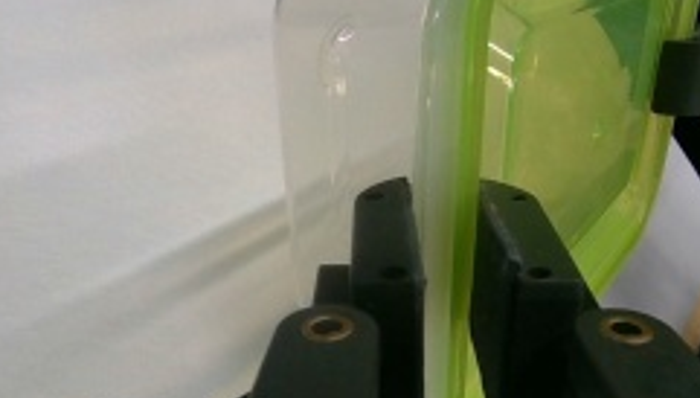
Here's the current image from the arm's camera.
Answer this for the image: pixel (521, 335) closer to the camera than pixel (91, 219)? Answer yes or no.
yes

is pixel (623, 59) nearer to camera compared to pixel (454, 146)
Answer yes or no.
no

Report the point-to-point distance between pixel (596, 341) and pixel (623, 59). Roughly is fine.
151 millimetres

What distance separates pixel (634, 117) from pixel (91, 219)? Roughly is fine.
173 millimetres

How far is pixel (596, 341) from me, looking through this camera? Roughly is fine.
71 millimetres

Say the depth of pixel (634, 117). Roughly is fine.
211 millimetres

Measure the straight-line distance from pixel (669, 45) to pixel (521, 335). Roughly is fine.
157 millimetres

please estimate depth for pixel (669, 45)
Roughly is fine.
198 millimetres

